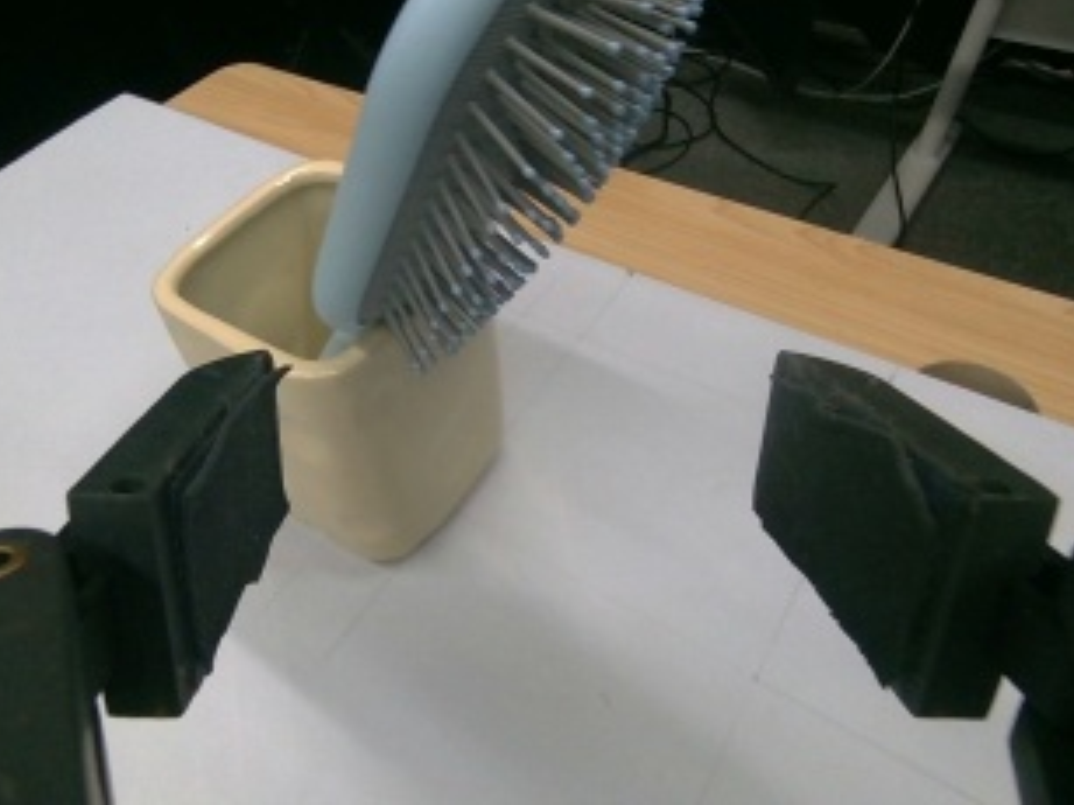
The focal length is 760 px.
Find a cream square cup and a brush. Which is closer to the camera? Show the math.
Cream square cup: at (393, 428), depth ≈ 21.8 cm
Brush: at (530, 50), depth ≈ 12.4 cm
Compare the depths: 12.4 < 21.8
Closer to the camera: brush
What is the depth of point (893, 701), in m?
0.227
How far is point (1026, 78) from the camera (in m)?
1.610
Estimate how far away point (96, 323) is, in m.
0.379
